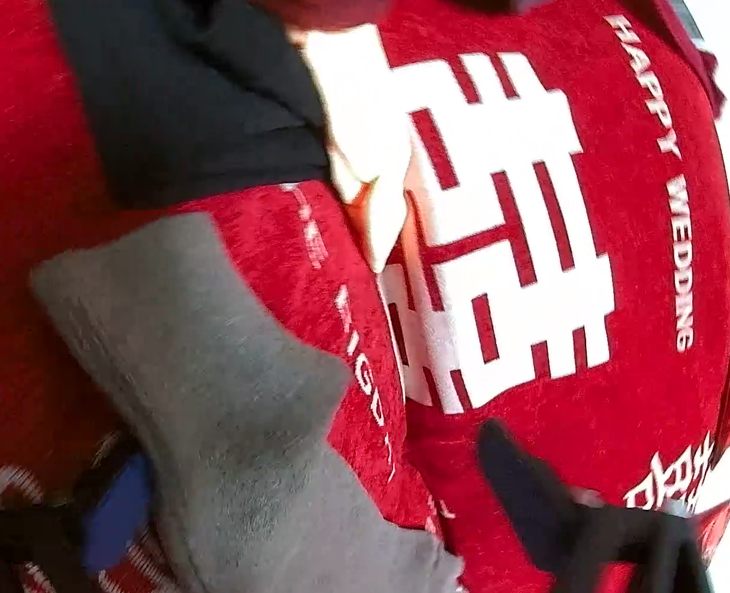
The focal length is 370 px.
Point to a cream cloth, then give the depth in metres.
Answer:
(375, 203), 0.309 metres

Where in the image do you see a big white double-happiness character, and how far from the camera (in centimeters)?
[488, 239], 34.2 centimeters

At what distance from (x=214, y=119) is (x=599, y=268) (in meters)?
0.404

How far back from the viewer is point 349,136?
248mm

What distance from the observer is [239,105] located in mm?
137

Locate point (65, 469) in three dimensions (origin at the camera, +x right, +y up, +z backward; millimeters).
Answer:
(-89, -53, -75)

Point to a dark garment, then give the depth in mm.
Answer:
(178,83), 106 mm

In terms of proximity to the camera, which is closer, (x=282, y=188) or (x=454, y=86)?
(x=282, y=188)

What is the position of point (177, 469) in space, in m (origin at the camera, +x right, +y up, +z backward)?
(-0.051, -0.048, -0.085)

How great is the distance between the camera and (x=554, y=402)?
40.0cm

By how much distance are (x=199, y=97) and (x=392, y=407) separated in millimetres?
313

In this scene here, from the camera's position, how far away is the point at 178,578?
8.3cm

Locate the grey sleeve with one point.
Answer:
(225, 382)

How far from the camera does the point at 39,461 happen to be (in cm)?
6.8

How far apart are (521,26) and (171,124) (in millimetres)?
401

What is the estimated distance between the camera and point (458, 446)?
401mm

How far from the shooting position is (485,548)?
1.397ft

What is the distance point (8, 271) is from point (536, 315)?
1.359 feet

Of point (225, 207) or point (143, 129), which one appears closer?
point (143, 129)

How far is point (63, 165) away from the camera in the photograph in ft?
0.276

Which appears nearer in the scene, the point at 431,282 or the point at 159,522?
the point at 159,522
